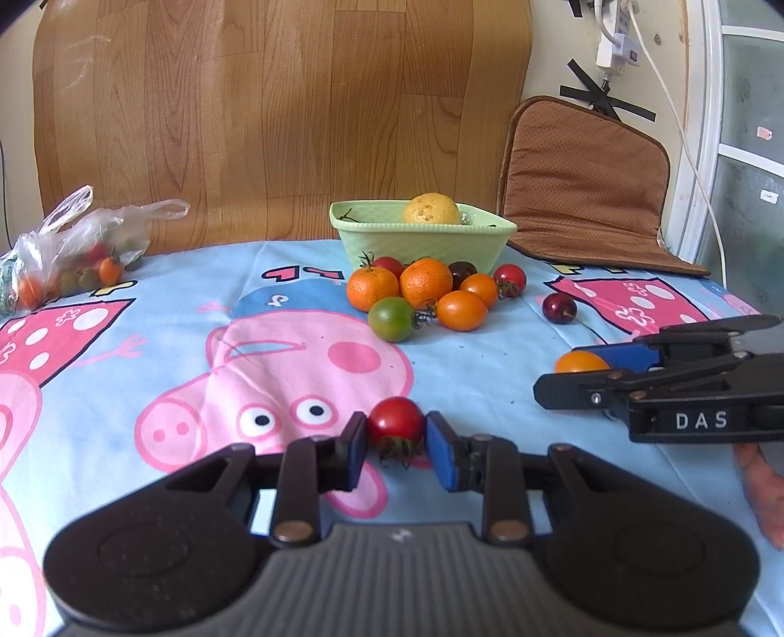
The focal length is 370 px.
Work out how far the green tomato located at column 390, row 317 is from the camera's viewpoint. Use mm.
223 mm
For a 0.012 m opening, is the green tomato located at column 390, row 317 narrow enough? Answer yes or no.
No
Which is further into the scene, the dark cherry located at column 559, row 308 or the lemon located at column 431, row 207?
The lemon
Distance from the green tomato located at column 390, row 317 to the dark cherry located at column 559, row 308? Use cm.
13 cm
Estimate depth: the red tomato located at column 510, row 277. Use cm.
29 cm
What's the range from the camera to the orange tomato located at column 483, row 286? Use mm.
269 mm
